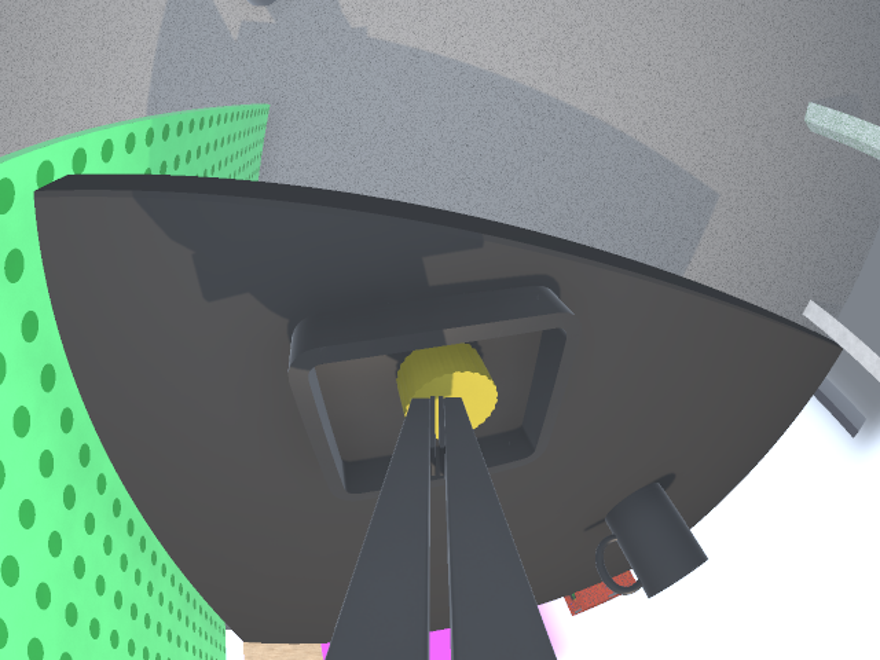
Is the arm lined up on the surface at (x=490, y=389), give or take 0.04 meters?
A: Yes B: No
A
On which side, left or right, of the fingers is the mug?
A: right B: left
A
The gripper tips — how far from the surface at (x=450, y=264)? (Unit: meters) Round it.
0.05 meters
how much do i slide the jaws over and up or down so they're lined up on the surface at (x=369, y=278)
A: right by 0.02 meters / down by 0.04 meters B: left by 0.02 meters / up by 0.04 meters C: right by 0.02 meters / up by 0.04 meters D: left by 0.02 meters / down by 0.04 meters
B
